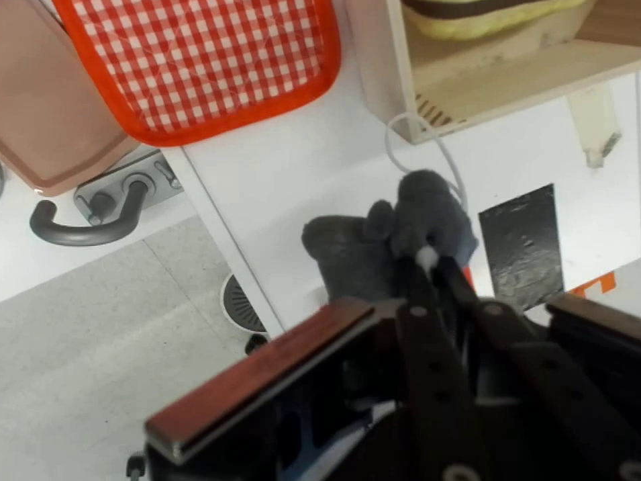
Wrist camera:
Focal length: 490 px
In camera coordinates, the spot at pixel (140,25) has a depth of 20.6 centimeters.
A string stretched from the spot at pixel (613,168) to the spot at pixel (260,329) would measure 107.6 centimeters.
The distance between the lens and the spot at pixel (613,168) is 28.5 centimeters.
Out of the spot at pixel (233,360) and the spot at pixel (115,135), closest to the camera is the spot at pixel (115,135).
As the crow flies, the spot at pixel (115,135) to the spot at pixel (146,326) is 78.2 centimeters.
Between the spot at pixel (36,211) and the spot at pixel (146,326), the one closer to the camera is the spot at pixel (36,211).
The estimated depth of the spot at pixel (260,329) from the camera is 127.3 centimeters.
